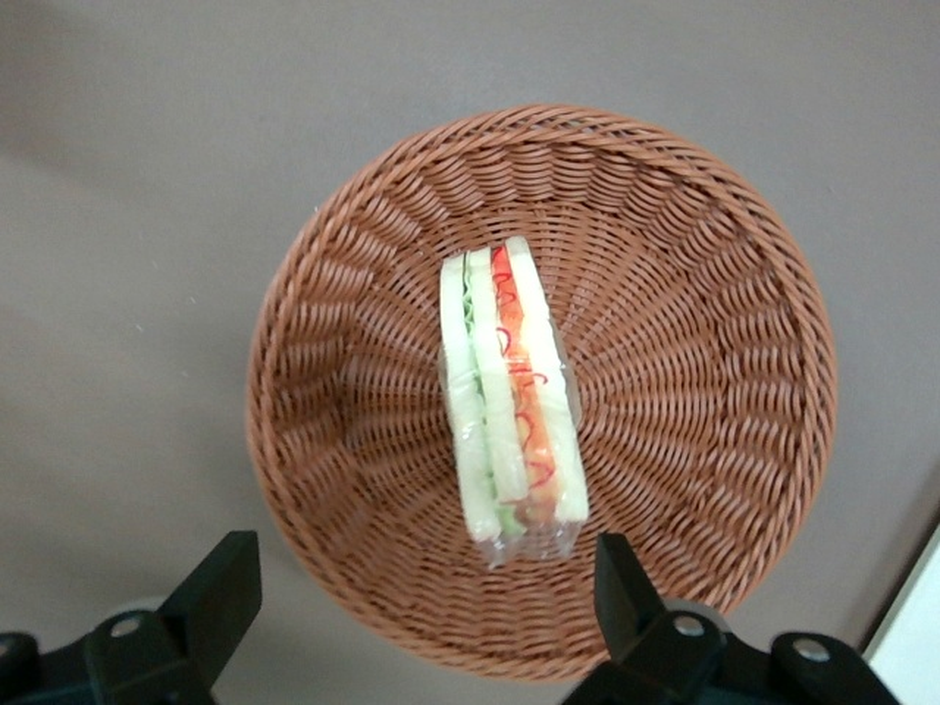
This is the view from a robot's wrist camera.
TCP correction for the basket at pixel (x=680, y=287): 13 centimetres right, 7 centimetres up
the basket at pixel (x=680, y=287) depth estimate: 32 centimetres
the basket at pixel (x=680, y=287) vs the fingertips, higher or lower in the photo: higher
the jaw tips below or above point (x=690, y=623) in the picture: above
